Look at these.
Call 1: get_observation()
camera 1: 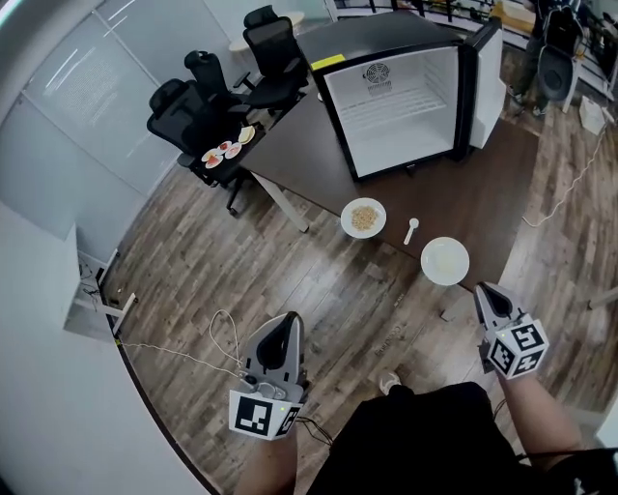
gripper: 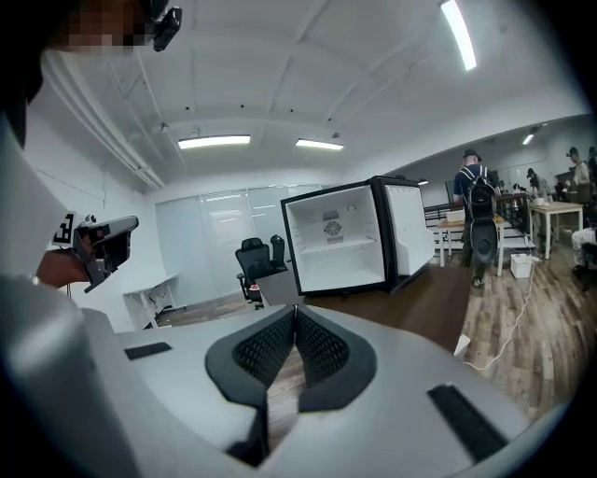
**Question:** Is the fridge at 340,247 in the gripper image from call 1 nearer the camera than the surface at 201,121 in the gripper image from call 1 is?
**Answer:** yes

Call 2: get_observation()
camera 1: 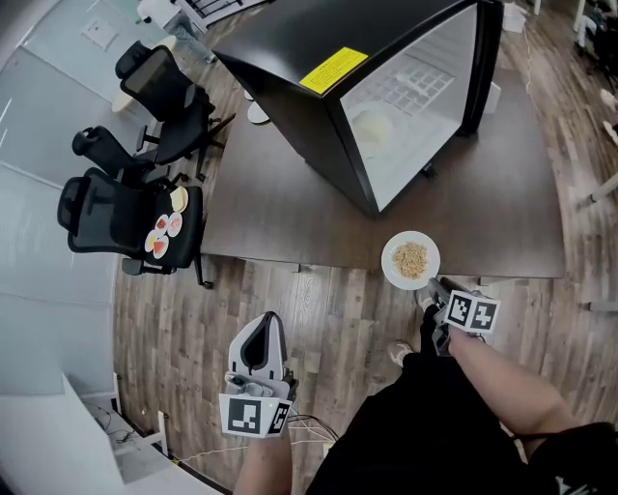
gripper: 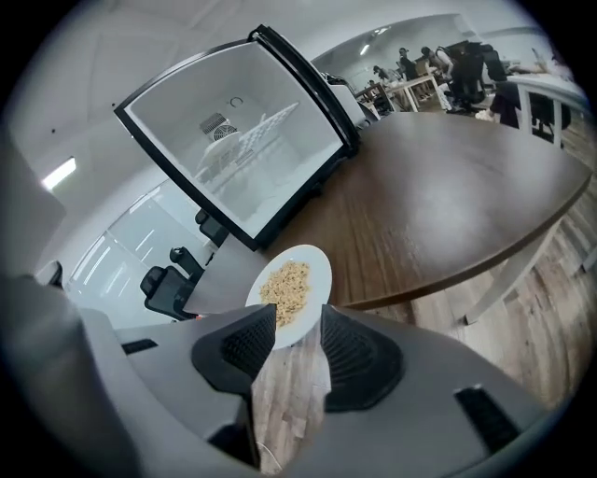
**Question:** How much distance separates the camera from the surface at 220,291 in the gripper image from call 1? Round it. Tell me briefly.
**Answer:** 2.9 m.

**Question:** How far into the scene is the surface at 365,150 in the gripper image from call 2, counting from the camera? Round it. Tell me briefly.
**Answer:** Somewhere near 0.4 m.

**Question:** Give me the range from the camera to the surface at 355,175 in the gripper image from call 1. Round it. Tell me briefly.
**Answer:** Somewhere near 4.1 m.

